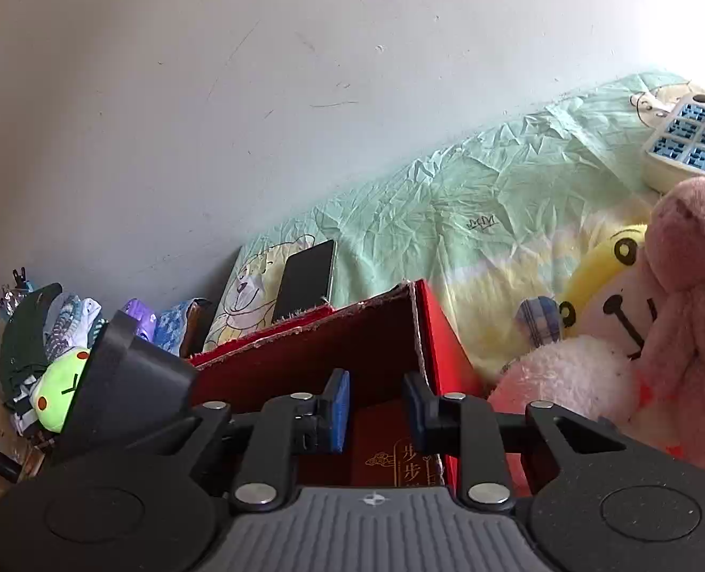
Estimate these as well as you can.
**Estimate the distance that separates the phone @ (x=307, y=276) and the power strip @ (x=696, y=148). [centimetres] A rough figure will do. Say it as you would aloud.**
forty-four centimetres

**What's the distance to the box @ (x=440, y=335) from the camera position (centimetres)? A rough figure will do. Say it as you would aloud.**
eighteen centimetres

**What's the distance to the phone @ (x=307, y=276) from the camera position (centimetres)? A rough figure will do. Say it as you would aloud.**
forty-seven centimetres

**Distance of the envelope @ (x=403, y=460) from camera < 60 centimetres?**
yep

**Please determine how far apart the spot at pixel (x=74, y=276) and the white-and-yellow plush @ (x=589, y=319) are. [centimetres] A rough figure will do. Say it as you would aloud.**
ninety-three centimetres

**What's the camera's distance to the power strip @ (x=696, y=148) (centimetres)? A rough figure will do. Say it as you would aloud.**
twenty-five centimetres

